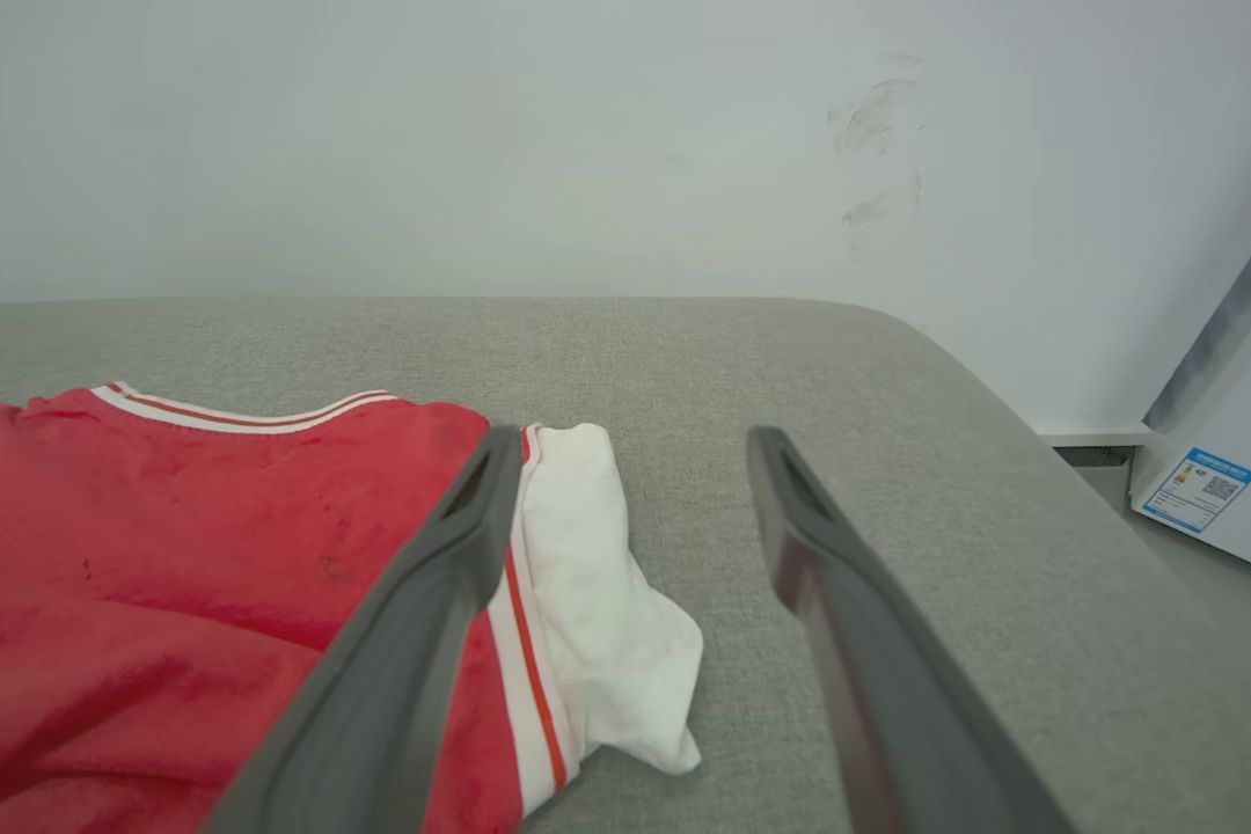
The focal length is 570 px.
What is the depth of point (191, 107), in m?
0.48
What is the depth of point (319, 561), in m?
0.21
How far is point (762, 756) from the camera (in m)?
0.17
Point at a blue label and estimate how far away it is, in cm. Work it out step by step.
Pixel: (1195, 489)
Edge pixels: (1162, 523), (1225, 460)
Span in the image = √((1225 - 1162)² + (523 - 460)²) = 89 px
True span ≈ 11.3 cm
Distance from the camera = focal length · true span / span in the image = 570 · 11.3 / 89 = 72.4 cm
